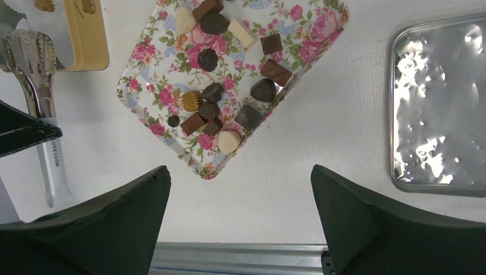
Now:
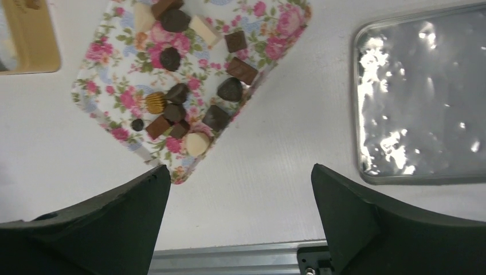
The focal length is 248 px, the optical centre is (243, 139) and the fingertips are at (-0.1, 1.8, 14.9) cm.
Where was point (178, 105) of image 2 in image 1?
[213, 104]
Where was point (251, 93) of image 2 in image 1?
[284, 94]
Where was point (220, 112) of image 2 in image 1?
[252, 111]
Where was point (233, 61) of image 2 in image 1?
[268, 62]
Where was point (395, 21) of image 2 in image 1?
[437, 24]
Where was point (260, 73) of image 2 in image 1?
[294, 75]
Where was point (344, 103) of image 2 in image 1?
[378, 107]
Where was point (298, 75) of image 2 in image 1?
[332, 78]
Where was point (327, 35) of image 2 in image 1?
[364, 39]
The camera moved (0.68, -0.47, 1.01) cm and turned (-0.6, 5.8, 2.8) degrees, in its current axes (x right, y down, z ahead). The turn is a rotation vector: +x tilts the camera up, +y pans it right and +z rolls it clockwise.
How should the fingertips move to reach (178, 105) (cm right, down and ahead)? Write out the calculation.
In image 1: (213, 104)
Lens distortion: small
With the camera's turn undone = (213, 104) rotated by (0.6, -5.8, -2.8) degrees = (185, 103)
Shift in x = 185 − 178 = 7 px, too small to triangulate
Depth by eye ≈ 32.4 cm
Right of the camera = (x − centre x) × depth ÷ focal length = (178 − 243) × 32.4 ÷ 248 = -8.5 cm
Down from the camera = (y − centre y) × depth ÷ focal length = (105 − 139) × 32.4 ÷ 248 = -4.4 cm
Offset = (right, down, depth) − fingertips = (-8.5, -4.4, 32.4) − (-0.1, 1.8, 14.9) = (-8.4, -6.2, 17.5) cm
Would closing now pinch that exact spot? no
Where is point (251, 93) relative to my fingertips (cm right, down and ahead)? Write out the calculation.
In image 1: (284, 94)
Lens distortion: small
With the camera's turn undone = (284, 94) rotated by (0.6, -5.8, -2.8) degrees = (256, 90)
Shift in x = 256 − 251 = 5 px, too small to triangulate
Depth by eye ≈ 30.1 cm
Right of the camera = (x − centre x) × depth ÷ focal length = (251 − 243) × 30.1 ÷ 248 = 1.0 cm
Down from the camera = (y − centre y) × depth ÷ focal length = (93 − 139) × 30.1 ÷ 248 = -5.6 cm
Offset = (right, down, depth) − fingertips = (1.0, -5.6, 30.1) − (-0.1, 1.8, 14.9) = (1.1, -7.4, 15.2) cm
Would closing now pinch that exact spot? no
